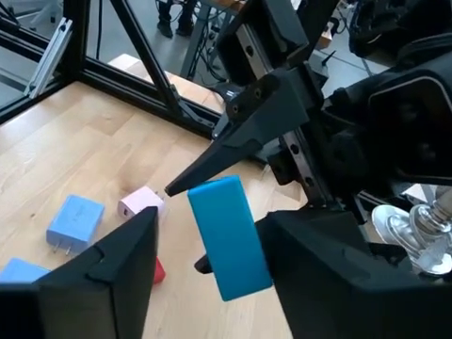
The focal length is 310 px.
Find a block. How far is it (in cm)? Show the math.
Pixel: (229, 234)
Opposite edges: (211, 180), (249, 294)
Apparent span = √((249 − 211)² + (294 − 180)²) = 120 px
Real span ≈ 3.6 cm
Depth = focal length × real span ÷ apparent span = 310 × 3.6 ÷ 120 = 9.3 cm
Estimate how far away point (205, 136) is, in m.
0.57
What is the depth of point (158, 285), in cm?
33.9
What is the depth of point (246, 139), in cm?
14.7
